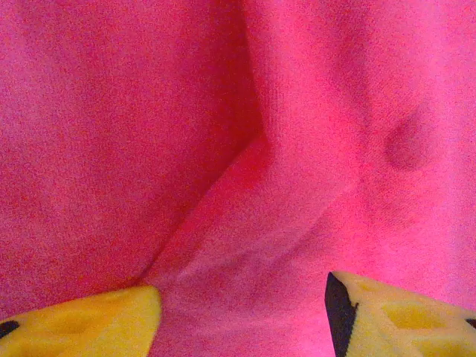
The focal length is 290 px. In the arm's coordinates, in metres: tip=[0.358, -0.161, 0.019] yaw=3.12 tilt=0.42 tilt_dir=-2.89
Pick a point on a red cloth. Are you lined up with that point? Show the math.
Red cloth: pixel (219, 152)
Going straight down, the gripper lands at: (234, 281)
Gap right in the picture ≈ -0.003 m
Gap up in the picture ≈ 0.043 m
Picture right, in the arm's axes = (cos(yaw), sin(yaw)) = (cos(3.12), sin(3.12)) = (-1.000, 0.022)
Picture up, in the arm's axes = (-sin(yaw), cos(yaw)) = (-0.022, -1.000)
Move = gap right * picture right + gap up * picture up = -0.003 * (-1.000, 0.022) + 0.043 * (-0.022, -1.000) = (0.002, -0.043) m
Target = tip + move = (0.358, -0.161) + (0.002, -0.043) = (0.360, -0.204) m
Distance to move = sqrt(0.002^2 + (-0.043)^2) = 0.043 m
Lined up (within 0.02 m)? 0.043 >= 0.02, so no
